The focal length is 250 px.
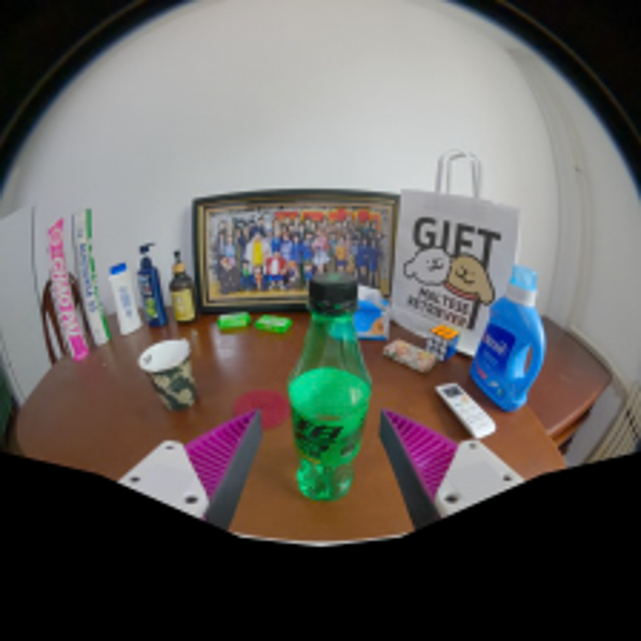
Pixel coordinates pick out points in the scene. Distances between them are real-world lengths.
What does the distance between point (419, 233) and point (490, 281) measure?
206 mm

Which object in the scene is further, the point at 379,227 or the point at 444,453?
the point at 379,227

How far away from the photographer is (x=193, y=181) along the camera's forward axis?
0.627m

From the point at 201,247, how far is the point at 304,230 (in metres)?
0.305

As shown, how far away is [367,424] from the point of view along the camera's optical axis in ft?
1.133

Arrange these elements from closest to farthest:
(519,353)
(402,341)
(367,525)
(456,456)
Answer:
(456,456) → (367,525) → (519,353) → (402,341)

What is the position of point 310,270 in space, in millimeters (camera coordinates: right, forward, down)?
(-30, 704, -140)

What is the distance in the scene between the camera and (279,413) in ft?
1.197

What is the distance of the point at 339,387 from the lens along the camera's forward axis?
164 mm

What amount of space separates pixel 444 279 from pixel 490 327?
6.84 inches

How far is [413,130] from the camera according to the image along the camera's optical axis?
62.3 cm

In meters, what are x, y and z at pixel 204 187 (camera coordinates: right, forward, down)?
(-0.364, 0.641, -0.413)

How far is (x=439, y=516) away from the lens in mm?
54

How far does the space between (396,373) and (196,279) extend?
59.5cm

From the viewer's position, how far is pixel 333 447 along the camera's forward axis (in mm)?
177

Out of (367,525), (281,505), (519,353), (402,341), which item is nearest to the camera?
(367,525)

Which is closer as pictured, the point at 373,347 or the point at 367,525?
the point at 367,525

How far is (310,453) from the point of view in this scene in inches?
7.28

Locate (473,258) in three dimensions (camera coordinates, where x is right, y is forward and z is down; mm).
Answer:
(319, 442, -127)

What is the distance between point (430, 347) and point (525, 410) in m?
0.260

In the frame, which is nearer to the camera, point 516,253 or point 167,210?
point 516,253

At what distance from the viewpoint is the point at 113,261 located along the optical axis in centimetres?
67.3

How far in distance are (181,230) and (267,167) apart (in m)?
0.339
